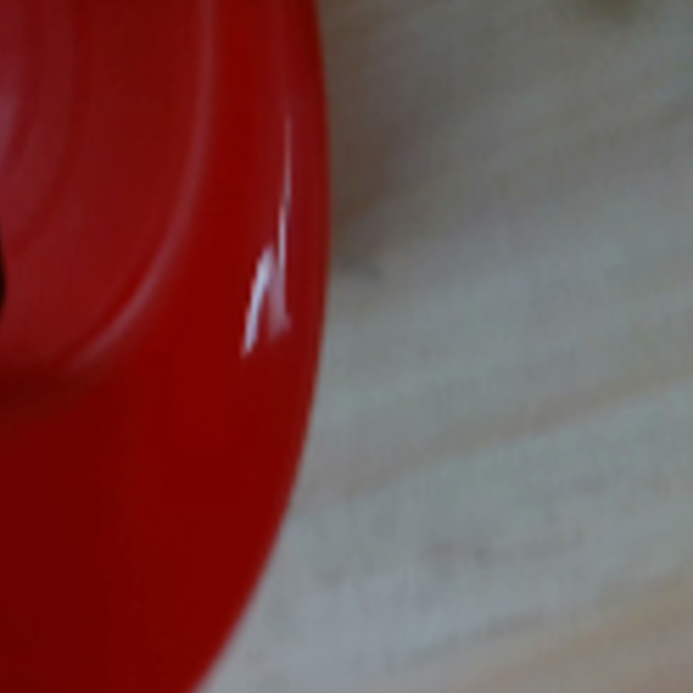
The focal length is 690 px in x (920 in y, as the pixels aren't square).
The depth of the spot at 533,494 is 0.123 metres.
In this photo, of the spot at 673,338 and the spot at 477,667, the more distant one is the spot at 477,667.
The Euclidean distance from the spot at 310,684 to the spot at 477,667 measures 0.034 metres.
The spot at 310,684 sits 0.140 metres from the camera.
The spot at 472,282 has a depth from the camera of 0.106 metres.
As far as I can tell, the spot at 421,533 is 0.126 metres from the camera.
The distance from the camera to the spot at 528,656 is 0.139 metres.
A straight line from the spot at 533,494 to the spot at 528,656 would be 0.031 metres long.
